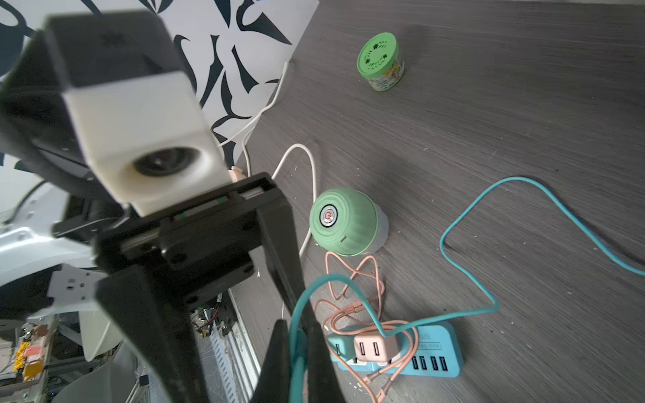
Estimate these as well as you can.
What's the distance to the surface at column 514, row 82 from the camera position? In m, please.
0.290m from the camera.
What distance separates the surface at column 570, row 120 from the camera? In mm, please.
I'd estimate 250mm.
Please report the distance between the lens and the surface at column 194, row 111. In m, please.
0.065m or so.
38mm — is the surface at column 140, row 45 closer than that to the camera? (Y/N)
N
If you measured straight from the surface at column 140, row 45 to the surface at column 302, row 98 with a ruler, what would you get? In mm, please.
Looks like 536mm.
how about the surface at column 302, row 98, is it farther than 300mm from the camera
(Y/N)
Y
